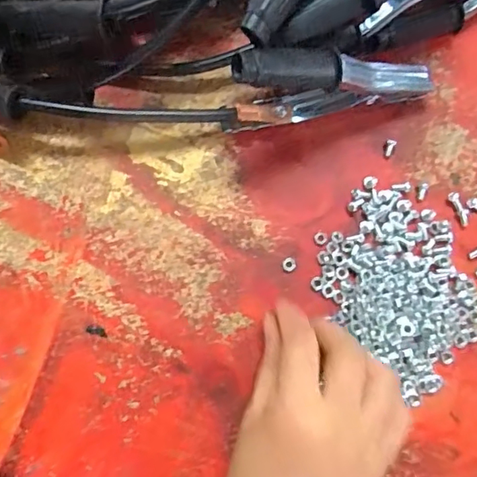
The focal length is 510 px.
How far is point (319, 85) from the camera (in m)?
0.294
